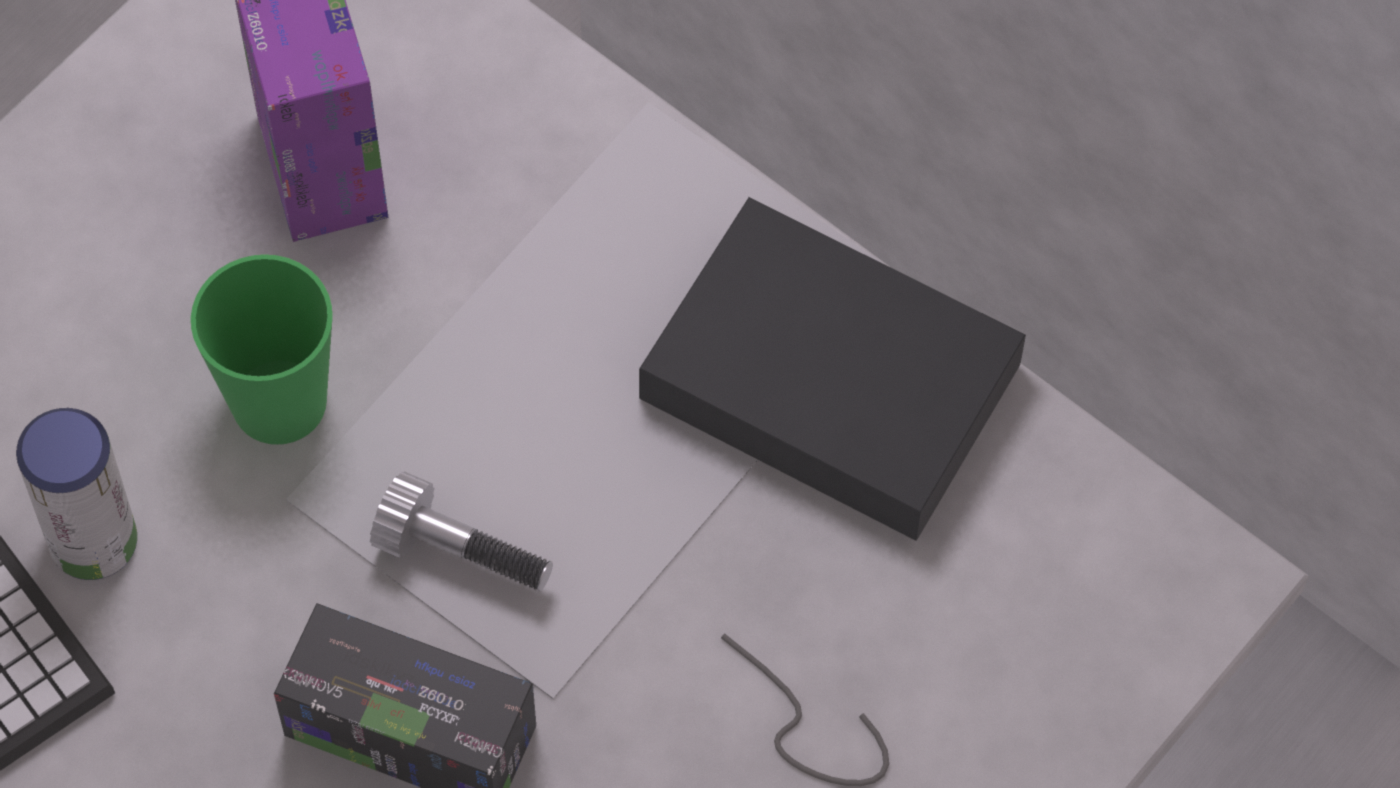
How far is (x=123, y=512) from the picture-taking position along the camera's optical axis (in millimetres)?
2241

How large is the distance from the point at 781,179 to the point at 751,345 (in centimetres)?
80.0

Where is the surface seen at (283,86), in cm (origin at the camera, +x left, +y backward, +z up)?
(24.2, -224.0, 17.9)

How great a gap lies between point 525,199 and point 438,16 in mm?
145

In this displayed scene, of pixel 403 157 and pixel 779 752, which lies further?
pixel 403 157

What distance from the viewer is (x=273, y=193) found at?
7.875 ft

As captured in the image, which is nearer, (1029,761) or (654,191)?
(1029,761)

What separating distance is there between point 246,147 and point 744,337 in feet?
1.147

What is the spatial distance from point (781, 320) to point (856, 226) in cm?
75.5

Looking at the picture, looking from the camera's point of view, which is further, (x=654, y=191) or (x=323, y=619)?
(x=654, y=191)

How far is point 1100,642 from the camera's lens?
2274mm

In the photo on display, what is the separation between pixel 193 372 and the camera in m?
2.346

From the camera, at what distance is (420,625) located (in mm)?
2275

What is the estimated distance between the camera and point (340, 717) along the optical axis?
2.176 m

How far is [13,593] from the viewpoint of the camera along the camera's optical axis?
226.7 centimetres

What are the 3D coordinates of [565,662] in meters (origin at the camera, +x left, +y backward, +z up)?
(0.079, -2.263, -0.158)

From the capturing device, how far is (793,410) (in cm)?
228.8

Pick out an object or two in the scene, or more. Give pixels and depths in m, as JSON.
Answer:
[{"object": "box", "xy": [831, 367], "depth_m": 2.301}]
